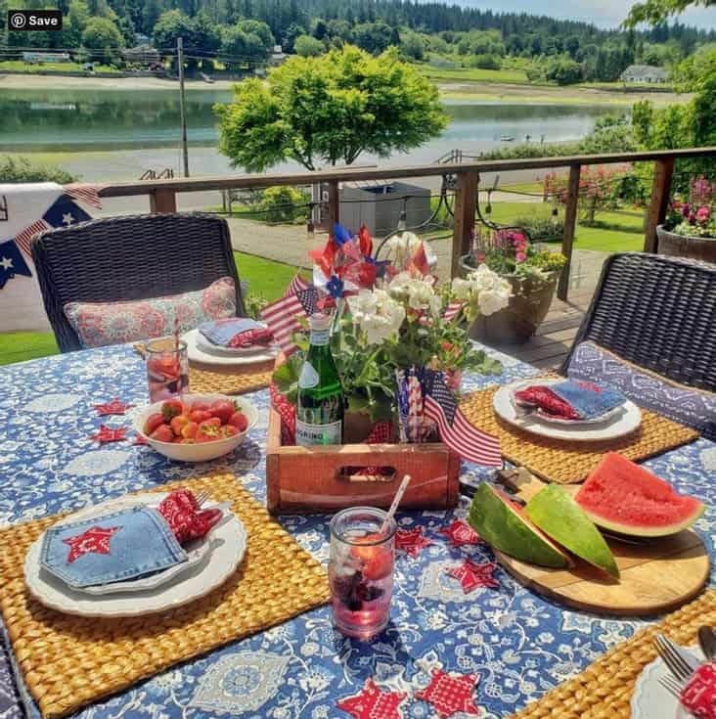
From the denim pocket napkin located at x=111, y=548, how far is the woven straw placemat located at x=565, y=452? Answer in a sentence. As the crow flies, the denim pocket napkin located at x=111, y=548 to the woven straw placemat located at x=565, y=452 is 2.6 ft.
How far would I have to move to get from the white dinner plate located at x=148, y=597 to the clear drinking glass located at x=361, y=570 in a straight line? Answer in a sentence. Between the white dinner plate located at x=148, y=597 and the clear drinking glass located at x=361, y=570, the distance is 0.9 ft.
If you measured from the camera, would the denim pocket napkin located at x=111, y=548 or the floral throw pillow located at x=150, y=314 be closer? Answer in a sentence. Of the denim pocket napkin located at x=111, y=548 and the floral throw pillow located at x=150, y=314, nearest the camera position is the denim pocket napkin.
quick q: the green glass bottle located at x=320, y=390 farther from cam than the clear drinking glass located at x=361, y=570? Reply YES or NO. YES
